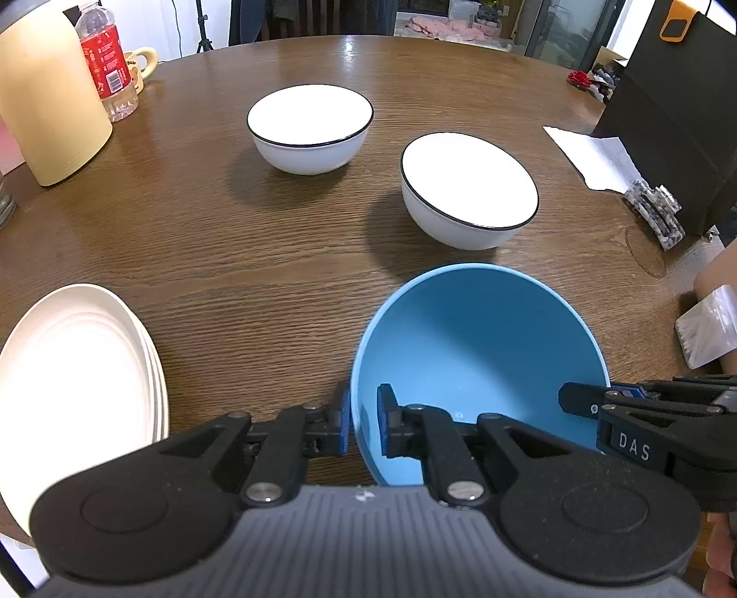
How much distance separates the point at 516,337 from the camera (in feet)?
0.664

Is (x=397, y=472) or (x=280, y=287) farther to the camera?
(x=280, y=287)

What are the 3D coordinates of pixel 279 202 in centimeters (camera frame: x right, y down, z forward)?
(-7.9, -9.5, 29.6)

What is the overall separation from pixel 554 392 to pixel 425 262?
14.4 cm

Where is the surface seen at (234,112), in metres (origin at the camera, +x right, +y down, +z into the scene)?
(-0.171, -0.252, 0.371)

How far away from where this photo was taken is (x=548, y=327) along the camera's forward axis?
0.189 meters

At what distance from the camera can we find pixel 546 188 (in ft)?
1.133

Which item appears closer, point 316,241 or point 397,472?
point 397,472

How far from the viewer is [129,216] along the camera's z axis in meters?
0.282

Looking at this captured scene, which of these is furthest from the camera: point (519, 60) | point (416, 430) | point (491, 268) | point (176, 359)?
point (519, 60)

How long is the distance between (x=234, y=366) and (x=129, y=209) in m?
0.219

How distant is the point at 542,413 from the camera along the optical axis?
19.1 cm

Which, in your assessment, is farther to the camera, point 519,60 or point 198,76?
point 519,60

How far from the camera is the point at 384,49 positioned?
0.508 metres

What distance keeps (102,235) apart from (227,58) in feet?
1.415

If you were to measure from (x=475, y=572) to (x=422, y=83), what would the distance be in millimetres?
557

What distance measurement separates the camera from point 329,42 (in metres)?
0.513

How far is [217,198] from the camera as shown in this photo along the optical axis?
0.296m

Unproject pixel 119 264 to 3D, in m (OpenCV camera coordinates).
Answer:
(-0.227, -0.039, 0.255)

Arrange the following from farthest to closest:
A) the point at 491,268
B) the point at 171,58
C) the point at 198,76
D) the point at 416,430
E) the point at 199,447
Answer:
the point at 171,58 > the point at 198,76 > the point at 491,268 > the point at 416,430 > the point at 199,447

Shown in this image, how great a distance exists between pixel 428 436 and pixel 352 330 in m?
0.164

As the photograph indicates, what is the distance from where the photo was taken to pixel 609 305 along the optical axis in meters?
0.277

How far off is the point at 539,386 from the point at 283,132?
12.42 inches
